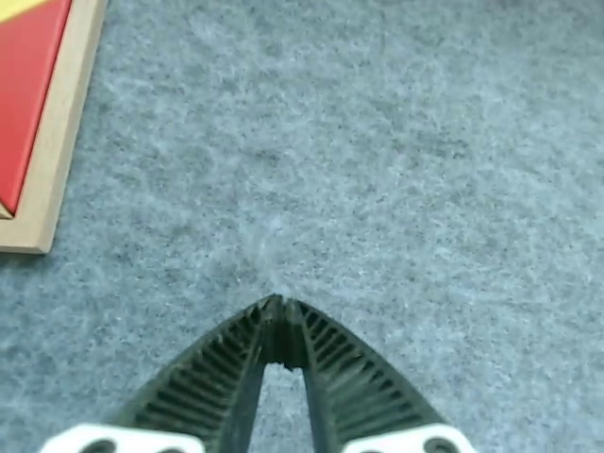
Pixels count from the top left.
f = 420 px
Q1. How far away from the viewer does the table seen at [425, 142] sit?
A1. 0.185 m

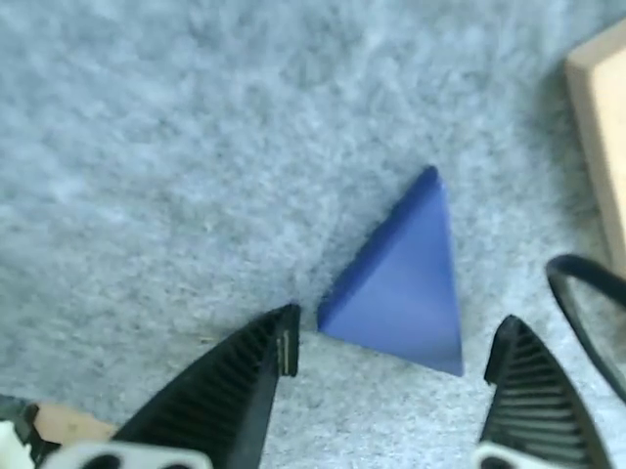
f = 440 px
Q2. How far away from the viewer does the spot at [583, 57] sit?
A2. 0.076 m

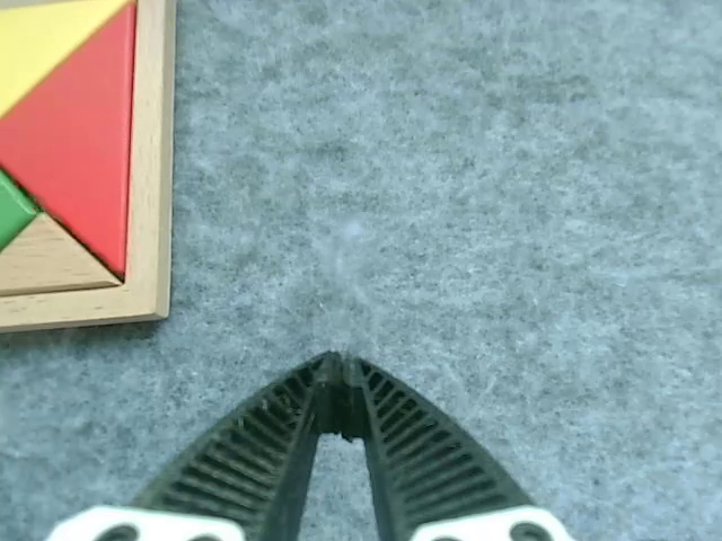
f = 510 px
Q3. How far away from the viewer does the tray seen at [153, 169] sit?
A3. 0.156 m

